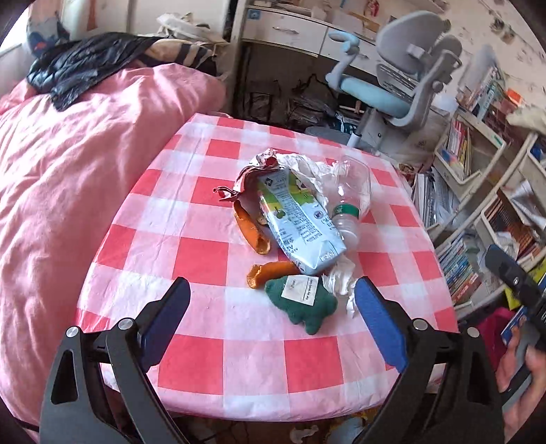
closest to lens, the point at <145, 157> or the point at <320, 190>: The point at <320, 190>.
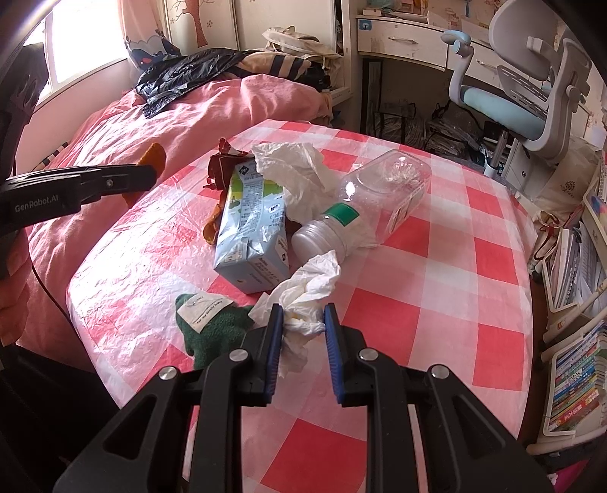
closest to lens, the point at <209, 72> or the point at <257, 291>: The point at <257, 291>.
